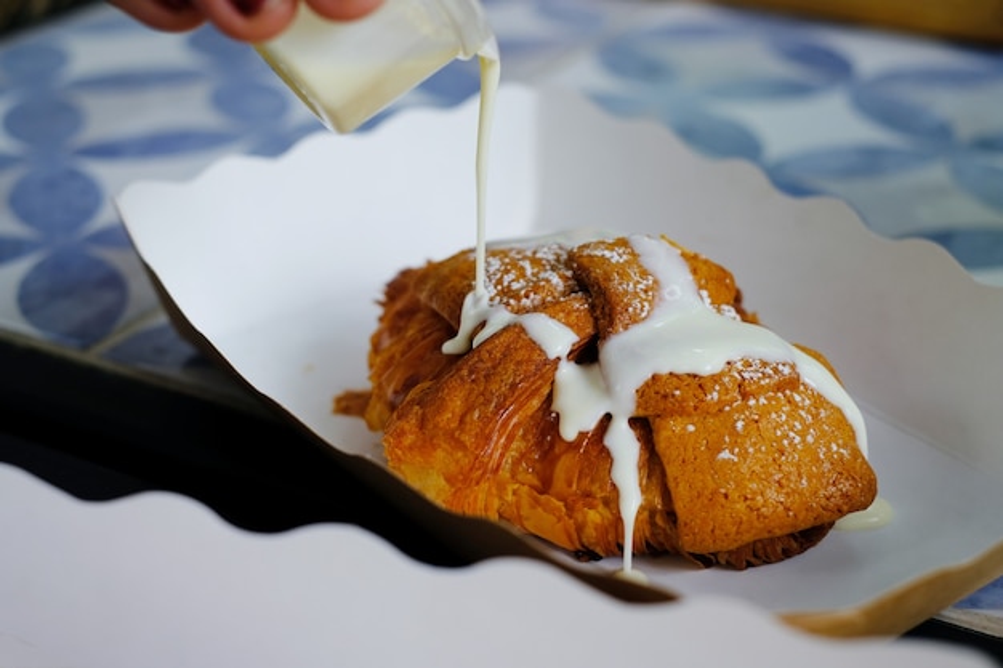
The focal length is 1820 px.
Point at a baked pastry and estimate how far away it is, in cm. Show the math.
Location: (609, 404)
Opposite edges: (374, 342), (874, 476)
Apparent span = √((874 − 374)² + (476 − 342)²) = 518 px
Actual span ≈ 12.0 cm
Distance = focal length × actual span / apparent span = 1820 × 12.0 / 518 = 42.2 cm
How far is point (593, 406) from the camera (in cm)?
41.8
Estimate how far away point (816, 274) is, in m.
0.52
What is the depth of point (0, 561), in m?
0.36
